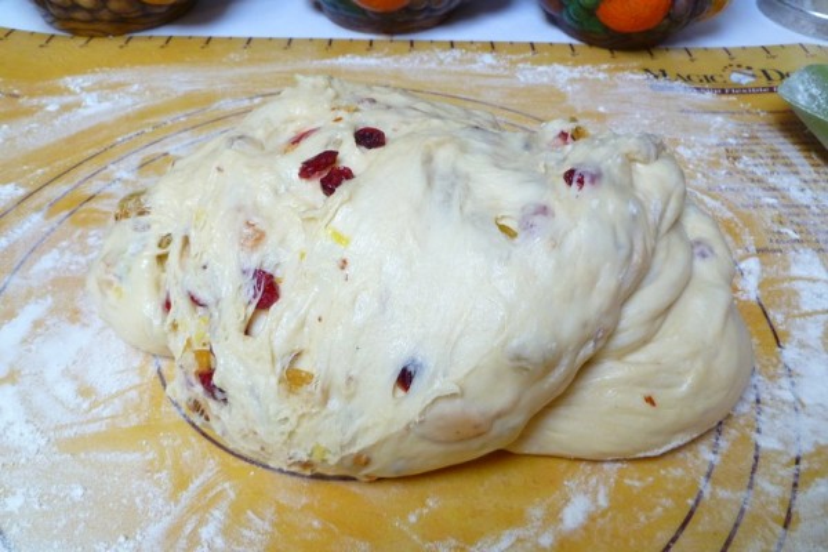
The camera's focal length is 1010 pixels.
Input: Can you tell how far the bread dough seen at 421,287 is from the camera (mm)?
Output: About 422 mm from the camera.
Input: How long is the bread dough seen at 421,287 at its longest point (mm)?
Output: My estimate is 280 mm.
